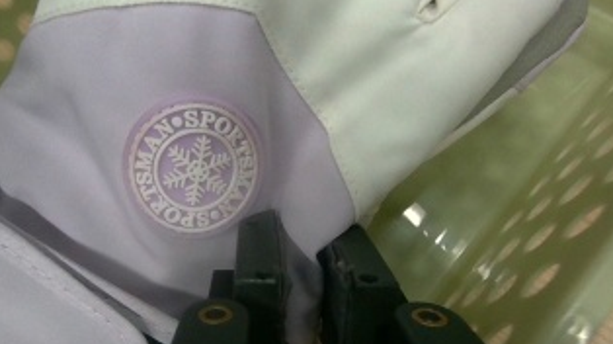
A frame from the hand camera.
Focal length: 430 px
If only the right half of the picture were kept, would the round snowflake badge be cropped out?
1) no
2) yes
=> 2)
Which vertical edge of the frame is not the closest one to the round snowflake badge, right or left?
1) right
2) left
=> 1)
